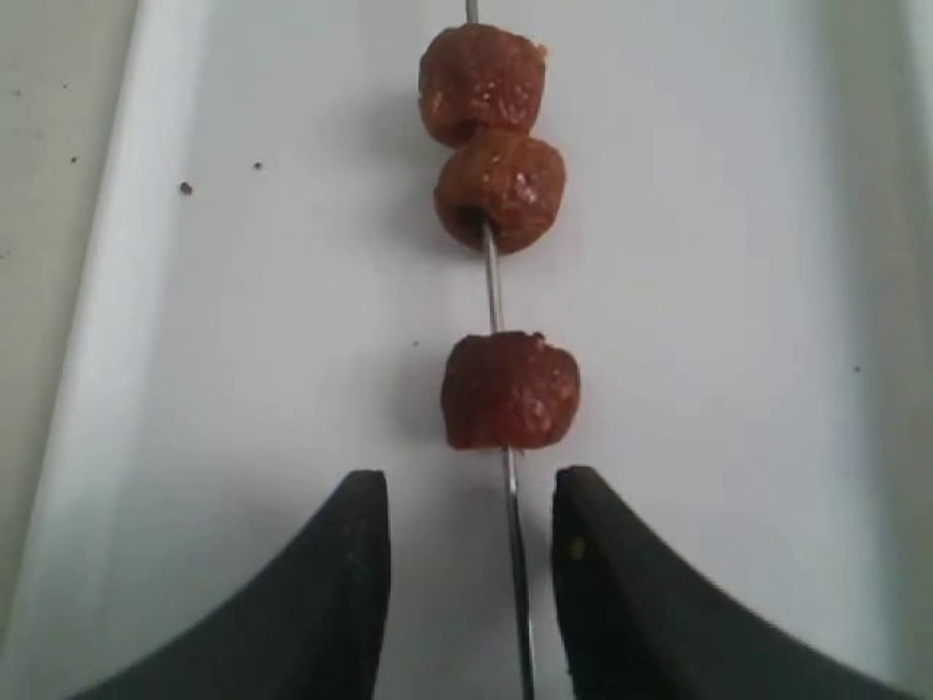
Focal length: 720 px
Query: Is the gripper lined up with the tray seen at (731, 273) to within 0.024 metres? (yes/no)
Result: no
Query: Determine if the end effector, advanced 0.01 metres along its pointing direction, would still be short of the tray seen at (731, 273). (yes/no)
Result: yes
Query: How much up-down offset separates the skewer seen at (516, 572) from the TCP's approach line in the tool frame? I need it in meters. A rough figure will do. Positive means down.
Result: +0.01
